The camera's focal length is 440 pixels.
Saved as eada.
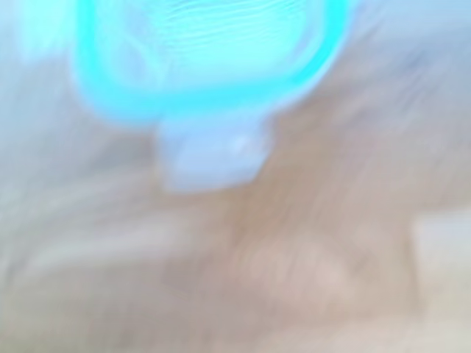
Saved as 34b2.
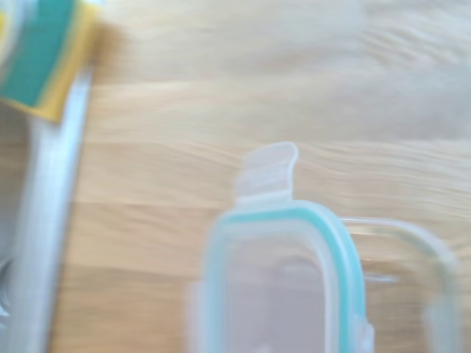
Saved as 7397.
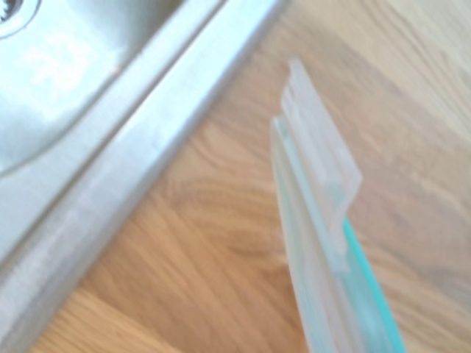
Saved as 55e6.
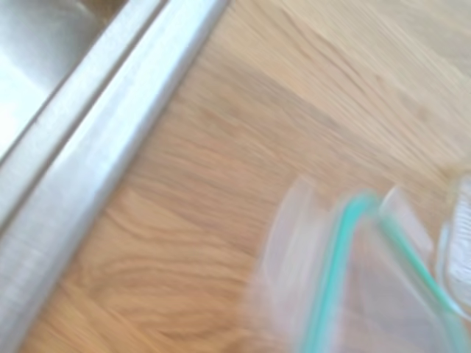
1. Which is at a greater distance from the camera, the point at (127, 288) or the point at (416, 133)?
The point at (416, 133)
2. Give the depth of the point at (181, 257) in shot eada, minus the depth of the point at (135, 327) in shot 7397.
6.3 cm
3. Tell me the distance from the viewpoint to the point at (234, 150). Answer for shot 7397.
Around 23.0 cm
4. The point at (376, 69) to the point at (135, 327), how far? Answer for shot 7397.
Around 20.8 cm
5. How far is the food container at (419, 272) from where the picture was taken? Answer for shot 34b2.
Around 28.1 cm
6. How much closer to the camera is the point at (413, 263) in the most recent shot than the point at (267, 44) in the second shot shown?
9.5 cm
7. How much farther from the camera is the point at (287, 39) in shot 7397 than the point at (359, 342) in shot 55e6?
3.4 cm
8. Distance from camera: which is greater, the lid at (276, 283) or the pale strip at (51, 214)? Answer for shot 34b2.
The pale strip
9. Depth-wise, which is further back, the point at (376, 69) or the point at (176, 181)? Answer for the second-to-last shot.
The point at (376, 69)
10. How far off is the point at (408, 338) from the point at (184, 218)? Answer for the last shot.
Around 13.8 cm
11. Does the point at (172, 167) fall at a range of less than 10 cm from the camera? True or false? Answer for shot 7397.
False
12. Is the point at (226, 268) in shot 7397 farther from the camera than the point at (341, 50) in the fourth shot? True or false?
False
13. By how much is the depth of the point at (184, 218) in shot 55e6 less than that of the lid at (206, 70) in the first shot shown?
5.9 cm
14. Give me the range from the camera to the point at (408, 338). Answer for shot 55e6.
Around 23.9 cm
